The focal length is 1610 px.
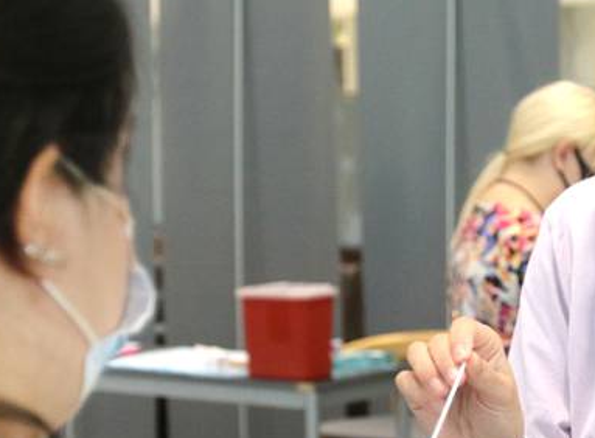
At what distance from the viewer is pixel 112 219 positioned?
0.95 m

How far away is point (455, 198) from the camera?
6.21 m

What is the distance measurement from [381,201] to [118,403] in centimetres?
172

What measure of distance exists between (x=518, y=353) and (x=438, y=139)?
4631mm

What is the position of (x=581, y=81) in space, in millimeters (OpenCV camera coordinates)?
(1103, -535, 6208)

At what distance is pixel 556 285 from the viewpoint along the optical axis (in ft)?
5.44

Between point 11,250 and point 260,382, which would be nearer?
point 11,250

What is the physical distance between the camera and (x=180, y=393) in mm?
5564

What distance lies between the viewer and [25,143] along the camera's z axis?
33.4 inches

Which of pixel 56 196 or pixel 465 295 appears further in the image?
pixel 465 295

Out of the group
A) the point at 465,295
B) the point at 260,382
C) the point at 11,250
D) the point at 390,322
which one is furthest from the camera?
the point at 390,322

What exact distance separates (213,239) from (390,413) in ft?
3.66

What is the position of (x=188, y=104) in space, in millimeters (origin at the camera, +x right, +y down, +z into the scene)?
(-470, -494, 7042)

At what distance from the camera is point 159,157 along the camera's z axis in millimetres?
7169

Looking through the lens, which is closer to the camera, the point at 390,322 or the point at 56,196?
the point at 56,196

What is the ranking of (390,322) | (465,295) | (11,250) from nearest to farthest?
(11,250) < (465,295) < (390,322)

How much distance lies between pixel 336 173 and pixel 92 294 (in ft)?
18.6

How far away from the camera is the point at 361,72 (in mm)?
6481

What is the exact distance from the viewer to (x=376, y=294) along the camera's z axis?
6451 mm

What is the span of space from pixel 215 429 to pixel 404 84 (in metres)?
1.78

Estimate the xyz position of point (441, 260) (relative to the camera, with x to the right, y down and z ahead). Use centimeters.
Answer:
(56, 16, 627)

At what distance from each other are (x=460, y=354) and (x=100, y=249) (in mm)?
685

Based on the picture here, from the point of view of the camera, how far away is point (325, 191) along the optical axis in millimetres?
6615
